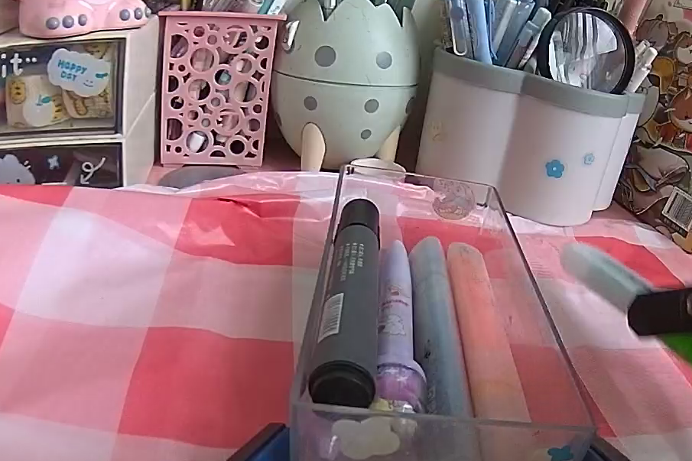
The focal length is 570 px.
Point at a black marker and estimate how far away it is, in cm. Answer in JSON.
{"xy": [345, 354], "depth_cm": 15.2}
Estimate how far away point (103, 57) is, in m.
0.201
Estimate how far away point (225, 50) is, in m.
0.297
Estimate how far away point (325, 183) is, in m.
0.301
